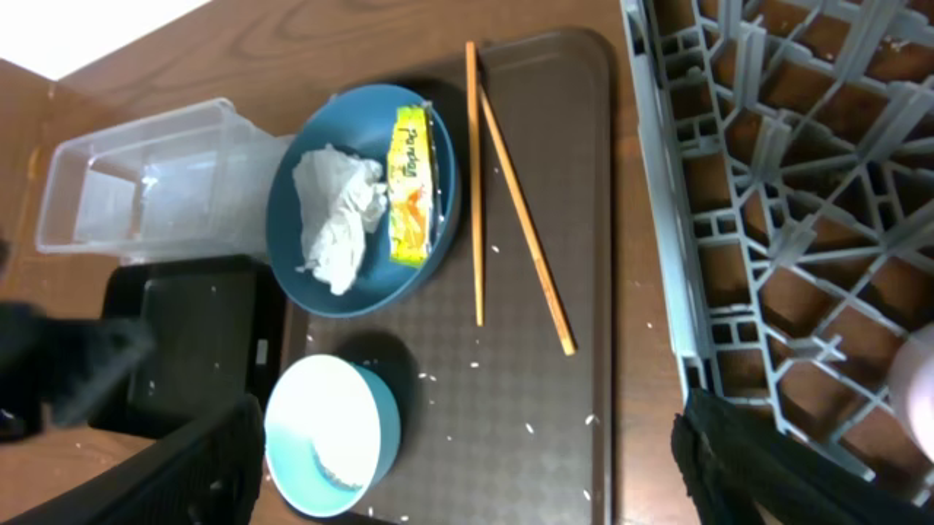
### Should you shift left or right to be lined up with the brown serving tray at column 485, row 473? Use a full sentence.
Aligning the TCP with the brown serving tray at column 485, row 473 requires a shift to the right.

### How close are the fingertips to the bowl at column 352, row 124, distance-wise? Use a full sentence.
The separation between the fingertips and the bowl at column 352, row 124 measures 39.6 centimeters.

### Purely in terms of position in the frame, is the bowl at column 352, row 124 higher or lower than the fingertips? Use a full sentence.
The bowl at column 352, row 124 is higher in the frame.

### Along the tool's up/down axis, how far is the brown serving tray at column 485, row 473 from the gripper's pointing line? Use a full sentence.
In the wrist camera image, the vertical offset of the brown serving tray at column 485, row 473 from the gripper's pointing line is 21.5 centimeters down.

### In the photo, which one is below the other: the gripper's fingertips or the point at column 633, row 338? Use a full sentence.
The gripper's fingertips appear below the point at column 633, row 338 in the photo.

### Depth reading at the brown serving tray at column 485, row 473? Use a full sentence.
In camera coordinates, the brown serving tray at column 485, row 473 has a depth of 34.7 centimeters.

